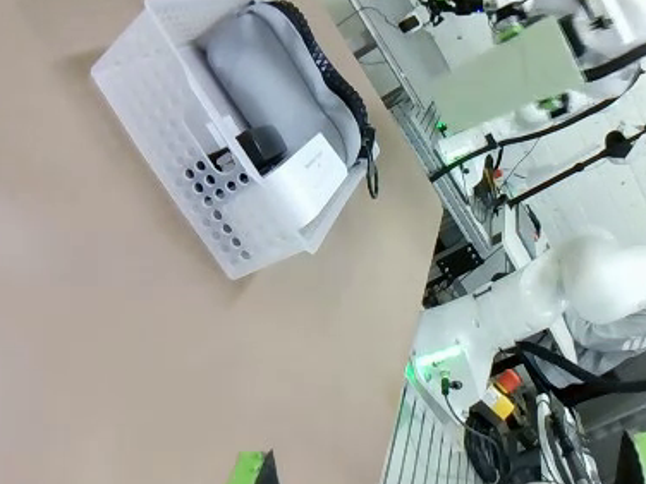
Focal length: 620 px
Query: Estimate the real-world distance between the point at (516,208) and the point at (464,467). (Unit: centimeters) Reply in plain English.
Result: In the real scene, the point at (516,208) and the point at (464,467) are separated by 172.9 centimetres, point to point.
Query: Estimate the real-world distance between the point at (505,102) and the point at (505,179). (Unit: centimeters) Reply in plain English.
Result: In the real scene, the point at (505,102) and the point at (505,179) are separated by 236.2 centimetres, point to point.
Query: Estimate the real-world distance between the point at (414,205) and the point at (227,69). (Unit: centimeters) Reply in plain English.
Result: In the real scene, the point at (414,205) and the point at (227,69) are separated by 46.5 centimetres, point to point.
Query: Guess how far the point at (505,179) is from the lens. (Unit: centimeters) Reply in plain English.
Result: The camera sees the point at (505,179) at a depth of 290.2 centimetres.
